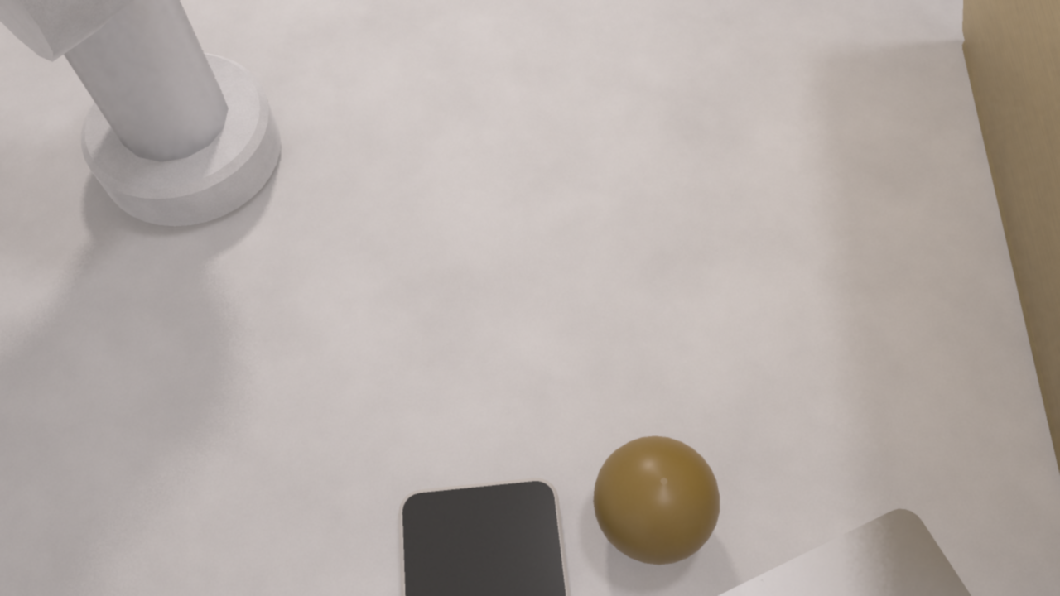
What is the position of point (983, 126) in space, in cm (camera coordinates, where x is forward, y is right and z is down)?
(53.4, 26.9, -10.2)

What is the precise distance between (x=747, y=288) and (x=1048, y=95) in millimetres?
176

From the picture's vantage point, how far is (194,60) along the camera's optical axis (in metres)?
0.456

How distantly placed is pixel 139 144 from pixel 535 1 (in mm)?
265

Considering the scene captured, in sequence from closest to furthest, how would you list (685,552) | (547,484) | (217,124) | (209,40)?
(685,552) → (547,484) → (217,124) → (209,40)

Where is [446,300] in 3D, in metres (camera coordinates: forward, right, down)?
(0.487, -0.045, 0.002)

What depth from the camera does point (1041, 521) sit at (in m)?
0.429

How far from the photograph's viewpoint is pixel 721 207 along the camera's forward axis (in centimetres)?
51.4

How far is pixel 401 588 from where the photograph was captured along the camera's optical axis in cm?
41.0

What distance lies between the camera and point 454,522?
1.385ft

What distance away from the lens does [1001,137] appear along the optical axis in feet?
1.568

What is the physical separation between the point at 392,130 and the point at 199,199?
0.120 m

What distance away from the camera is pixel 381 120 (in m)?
0.546

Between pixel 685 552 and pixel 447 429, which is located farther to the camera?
pixel 447 429

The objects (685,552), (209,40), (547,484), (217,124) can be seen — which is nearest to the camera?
(685,552)

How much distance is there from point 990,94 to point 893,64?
0.083 m

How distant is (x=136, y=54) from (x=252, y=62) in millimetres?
150

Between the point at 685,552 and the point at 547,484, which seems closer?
the point at 685,552

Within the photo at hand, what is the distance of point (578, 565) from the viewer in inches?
16.56

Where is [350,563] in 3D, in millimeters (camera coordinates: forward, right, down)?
(422, -84, 125)

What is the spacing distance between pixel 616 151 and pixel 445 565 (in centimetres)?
25.9

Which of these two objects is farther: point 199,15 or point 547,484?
point 199,15

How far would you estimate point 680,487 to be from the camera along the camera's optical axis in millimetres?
381
